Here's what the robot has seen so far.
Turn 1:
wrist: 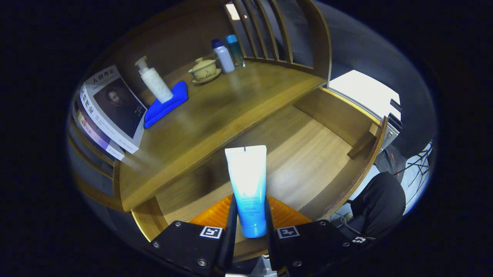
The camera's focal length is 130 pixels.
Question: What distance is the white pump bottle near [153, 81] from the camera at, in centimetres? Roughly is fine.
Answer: roughly 20cm

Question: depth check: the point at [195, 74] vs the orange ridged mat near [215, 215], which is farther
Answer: the point at [195, 74]

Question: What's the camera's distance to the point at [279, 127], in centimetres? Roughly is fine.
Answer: roughly 30cm

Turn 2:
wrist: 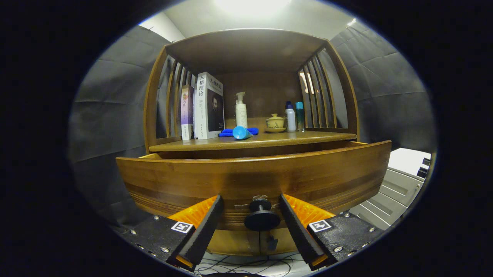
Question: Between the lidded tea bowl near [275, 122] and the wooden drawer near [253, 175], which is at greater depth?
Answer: the lidded tea bowl

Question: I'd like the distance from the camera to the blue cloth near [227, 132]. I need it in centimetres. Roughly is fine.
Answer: roughly 45cm

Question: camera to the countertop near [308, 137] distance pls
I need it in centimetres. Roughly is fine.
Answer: roughly 25cm

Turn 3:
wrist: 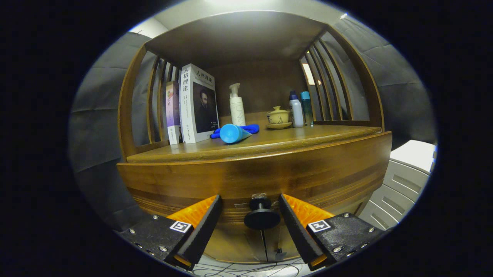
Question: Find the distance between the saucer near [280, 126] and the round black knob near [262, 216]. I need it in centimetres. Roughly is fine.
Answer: roughly 32cm

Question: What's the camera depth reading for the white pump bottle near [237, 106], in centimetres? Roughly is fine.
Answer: roughly 39cm

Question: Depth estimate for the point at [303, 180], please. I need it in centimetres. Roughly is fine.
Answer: roughly 15cm

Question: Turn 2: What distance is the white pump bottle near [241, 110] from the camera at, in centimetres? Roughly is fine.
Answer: roughly 48cm

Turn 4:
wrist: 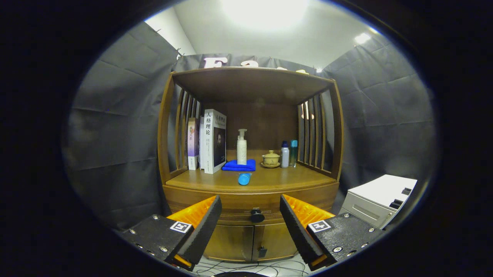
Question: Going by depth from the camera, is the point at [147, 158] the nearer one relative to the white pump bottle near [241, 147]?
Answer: no

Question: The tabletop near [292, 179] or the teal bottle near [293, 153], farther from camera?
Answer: the teal bottle

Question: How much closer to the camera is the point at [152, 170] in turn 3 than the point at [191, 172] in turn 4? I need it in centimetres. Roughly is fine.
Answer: 28cm

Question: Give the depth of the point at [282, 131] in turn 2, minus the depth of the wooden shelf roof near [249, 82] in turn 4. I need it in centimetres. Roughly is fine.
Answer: 8cm

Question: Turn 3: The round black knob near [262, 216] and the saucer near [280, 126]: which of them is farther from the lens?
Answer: the saucer

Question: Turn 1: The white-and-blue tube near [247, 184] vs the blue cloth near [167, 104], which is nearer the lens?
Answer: the white-and-blue tube

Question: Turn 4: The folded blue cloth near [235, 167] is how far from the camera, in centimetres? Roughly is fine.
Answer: roughly 51cm

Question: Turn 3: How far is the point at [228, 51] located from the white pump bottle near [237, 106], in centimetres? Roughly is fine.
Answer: roughly 27cm

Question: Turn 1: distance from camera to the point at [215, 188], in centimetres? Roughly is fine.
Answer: roughly 24cm

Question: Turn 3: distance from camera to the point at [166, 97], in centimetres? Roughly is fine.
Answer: roughly 32cm

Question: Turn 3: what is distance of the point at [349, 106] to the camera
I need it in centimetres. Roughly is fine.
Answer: roughly 24cm

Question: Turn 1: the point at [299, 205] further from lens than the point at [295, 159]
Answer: no

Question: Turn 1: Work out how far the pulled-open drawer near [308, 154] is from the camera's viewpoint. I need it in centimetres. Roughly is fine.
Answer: roughly 25cm

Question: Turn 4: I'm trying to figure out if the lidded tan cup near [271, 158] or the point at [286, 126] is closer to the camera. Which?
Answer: the lidded tan cup near [271, 158]

